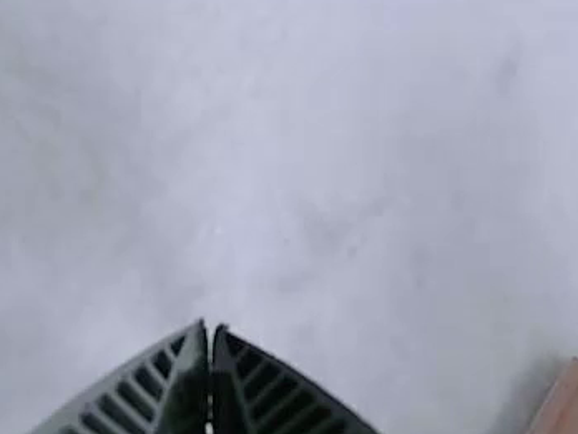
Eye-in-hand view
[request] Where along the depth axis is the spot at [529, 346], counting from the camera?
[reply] 16.4 cm
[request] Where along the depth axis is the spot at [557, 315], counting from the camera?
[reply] 16.5 cm
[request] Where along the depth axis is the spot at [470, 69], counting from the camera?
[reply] 16.2 cm
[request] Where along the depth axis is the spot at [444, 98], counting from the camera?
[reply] 16.2 cm
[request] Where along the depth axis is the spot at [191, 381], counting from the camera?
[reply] 11.5 cm
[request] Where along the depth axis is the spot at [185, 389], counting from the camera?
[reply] 11.2 cm
